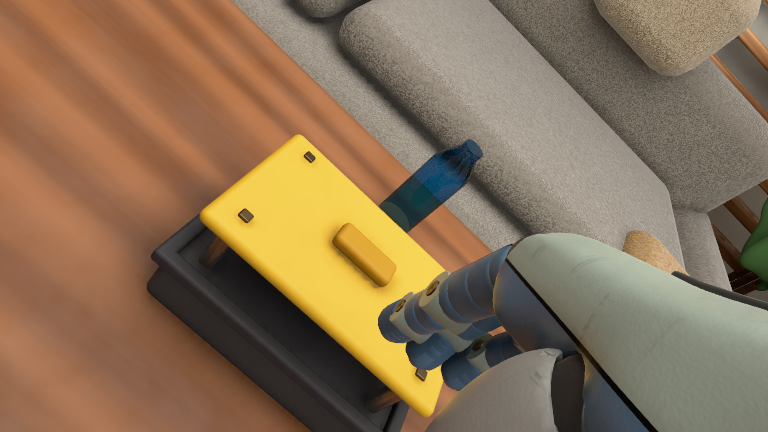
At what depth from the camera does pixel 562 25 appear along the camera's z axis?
1792 mm

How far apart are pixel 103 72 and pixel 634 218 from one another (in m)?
1.445

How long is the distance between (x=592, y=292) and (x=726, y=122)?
2.062 meters

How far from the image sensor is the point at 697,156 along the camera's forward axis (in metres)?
1.858

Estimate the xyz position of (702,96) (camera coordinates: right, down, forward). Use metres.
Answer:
(1.068, -0.401, 1.762)

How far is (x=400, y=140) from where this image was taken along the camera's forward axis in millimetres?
1147

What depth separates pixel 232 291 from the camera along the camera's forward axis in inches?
10.07

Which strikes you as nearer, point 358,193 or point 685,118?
point 358,193

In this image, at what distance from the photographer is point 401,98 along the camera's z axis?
1177mm

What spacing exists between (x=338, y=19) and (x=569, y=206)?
0.712 meters

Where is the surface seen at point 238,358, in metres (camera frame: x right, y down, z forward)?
(-0.073, 0.071, 0.262)

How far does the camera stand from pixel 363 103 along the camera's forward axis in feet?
3.726

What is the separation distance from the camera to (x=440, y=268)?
30.6cm

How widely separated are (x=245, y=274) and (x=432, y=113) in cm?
95.2

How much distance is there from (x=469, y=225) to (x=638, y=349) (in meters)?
1.094

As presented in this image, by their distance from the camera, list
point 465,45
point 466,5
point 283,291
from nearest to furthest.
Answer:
point 283,291
point 465,45
point 466,5

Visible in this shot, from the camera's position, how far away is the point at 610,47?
5.827ft

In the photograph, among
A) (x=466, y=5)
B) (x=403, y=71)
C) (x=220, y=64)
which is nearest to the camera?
(x=220, y=64)

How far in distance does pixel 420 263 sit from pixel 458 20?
131.6 cm

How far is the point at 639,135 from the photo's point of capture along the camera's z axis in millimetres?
1888

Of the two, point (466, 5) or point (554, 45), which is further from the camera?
point (554, 45)

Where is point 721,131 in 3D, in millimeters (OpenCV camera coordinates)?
(1151, -288, 1792)

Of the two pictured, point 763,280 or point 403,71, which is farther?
point 763,280
